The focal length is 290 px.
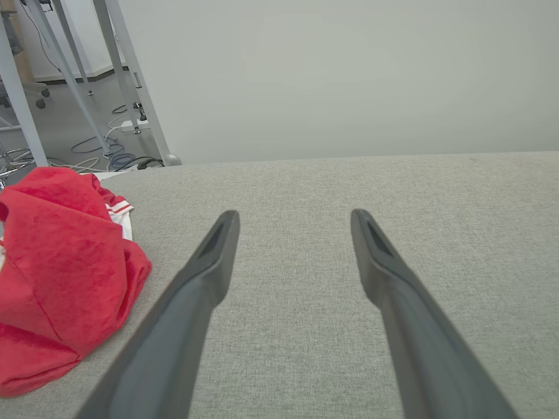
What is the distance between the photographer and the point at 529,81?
0.533m

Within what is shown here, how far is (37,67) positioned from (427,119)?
10.324 ft

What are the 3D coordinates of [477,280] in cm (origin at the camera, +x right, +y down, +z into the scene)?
(17.3, 6.2, 24.4)

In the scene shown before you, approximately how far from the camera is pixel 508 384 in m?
0.185

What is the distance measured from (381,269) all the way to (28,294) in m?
0.223

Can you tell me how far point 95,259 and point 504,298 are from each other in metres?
0.330

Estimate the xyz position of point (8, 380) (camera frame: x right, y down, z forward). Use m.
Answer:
(-0.196, 0.125, 0.199)

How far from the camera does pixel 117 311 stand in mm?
230

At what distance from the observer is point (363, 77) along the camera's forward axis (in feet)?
1.867

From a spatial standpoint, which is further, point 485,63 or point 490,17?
point 485,63

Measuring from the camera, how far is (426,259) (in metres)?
0.266

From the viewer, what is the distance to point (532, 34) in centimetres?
48.0

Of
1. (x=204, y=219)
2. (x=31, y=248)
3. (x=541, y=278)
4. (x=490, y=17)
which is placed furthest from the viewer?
(x=490, y=17)

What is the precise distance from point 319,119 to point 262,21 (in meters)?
0.228

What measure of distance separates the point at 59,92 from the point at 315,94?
2676mm

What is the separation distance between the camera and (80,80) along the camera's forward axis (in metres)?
2.490

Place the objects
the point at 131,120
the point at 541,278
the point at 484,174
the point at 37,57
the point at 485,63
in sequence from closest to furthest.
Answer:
1. the point at 541,278
2. the point at 484,174
3. the point at 485,63
4. the point at 131,120
5. the point at 37,57

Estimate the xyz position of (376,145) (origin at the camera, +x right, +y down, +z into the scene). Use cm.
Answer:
(22.9, -15.3, 66.4)

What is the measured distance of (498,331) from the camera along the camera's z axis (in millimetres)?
210

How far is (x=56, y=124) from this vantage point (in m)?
1.741

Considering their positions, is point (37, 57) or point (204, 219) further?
point (37, 57)

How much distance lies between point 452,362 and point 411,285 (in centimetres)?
1.9

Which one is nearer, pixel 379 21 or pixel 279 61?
pixel 379 21
